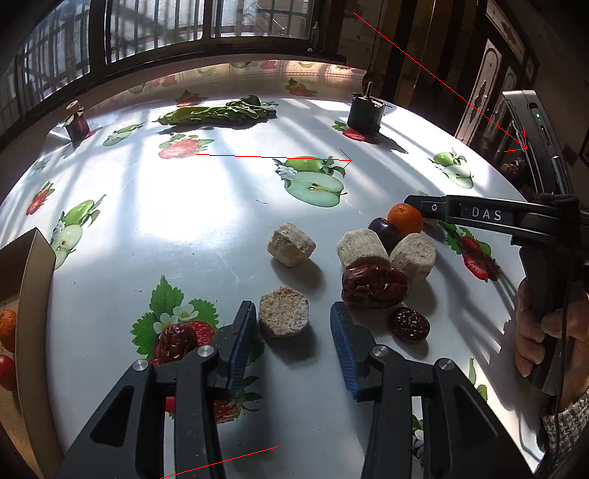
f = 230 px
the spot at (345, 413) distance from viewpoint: 9 cm
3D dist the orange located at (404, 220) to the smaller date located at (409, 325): 9 cm
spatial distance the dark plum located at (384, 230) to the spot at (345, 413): 12 cm
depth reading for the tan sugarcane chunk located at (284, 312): 12 cm
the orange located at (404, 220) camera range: 17 cm
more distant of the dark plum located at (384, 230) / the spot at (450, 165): the spot at (450, 165)
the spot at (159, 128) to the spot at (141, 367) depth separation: 22 cm
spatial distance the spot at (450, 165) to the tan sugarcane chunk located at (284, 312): 36 cm
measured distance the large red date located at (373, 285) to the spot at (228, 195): 14 cm
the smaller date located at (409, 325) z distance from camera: 12 cm
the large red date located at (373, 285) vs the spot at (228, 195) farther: the spot at (228, 195)
